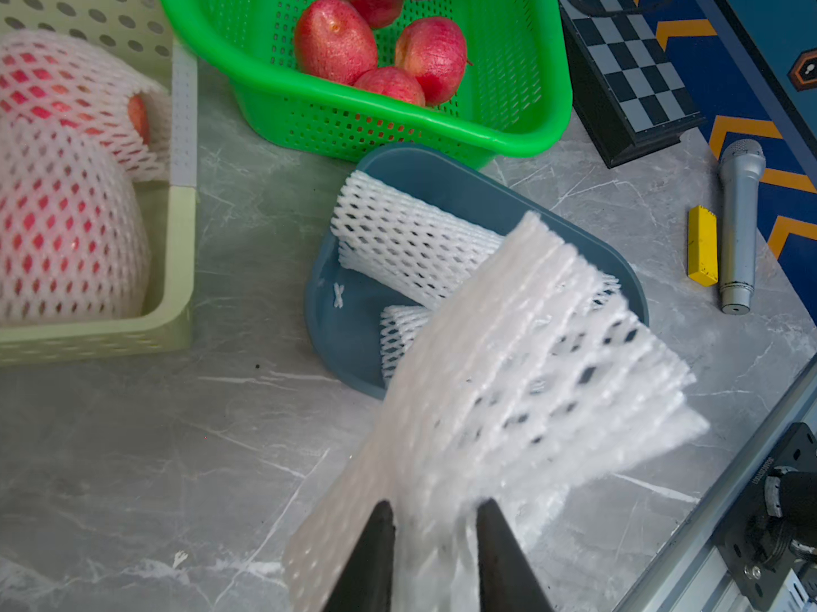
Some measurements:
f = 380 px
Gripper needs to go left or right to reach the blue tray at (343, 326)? Left.
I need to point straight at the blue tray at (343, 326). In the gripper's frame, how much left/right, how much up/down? Left 6.7 cm, down 4.3 cm.
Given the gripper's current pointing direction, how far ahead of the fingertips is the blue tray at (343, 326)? 16.8 cm.
